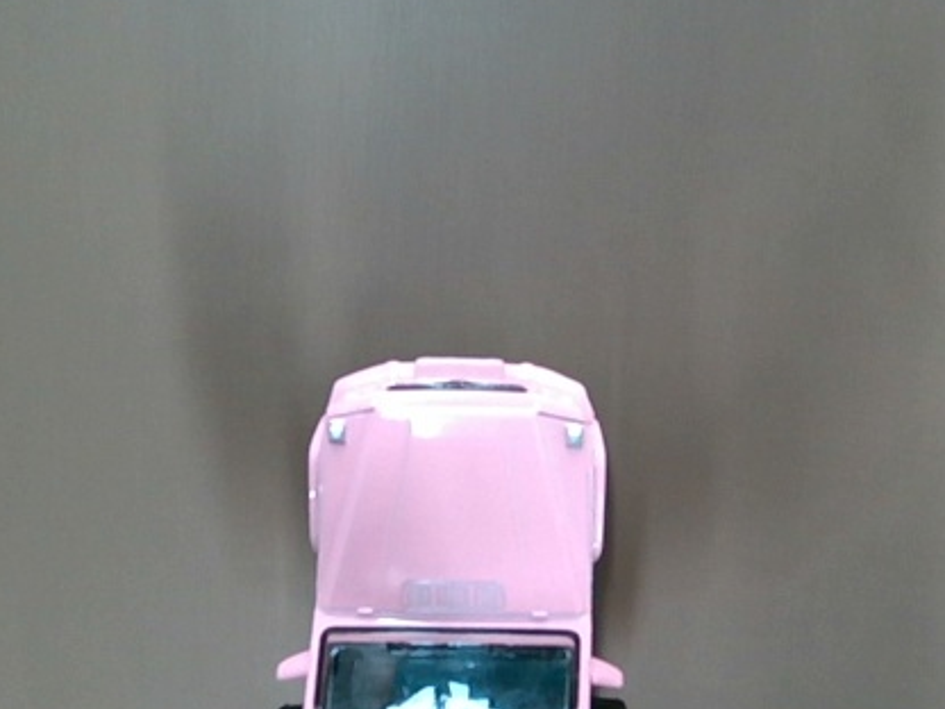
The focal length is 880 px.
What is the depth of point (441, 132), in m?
0.166
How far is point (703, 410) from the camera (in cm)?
17.5
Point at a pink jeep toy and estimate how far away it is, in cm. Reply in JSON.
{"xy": [457, 469], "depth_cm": 14.5}
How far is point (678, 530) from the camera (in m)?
0.179
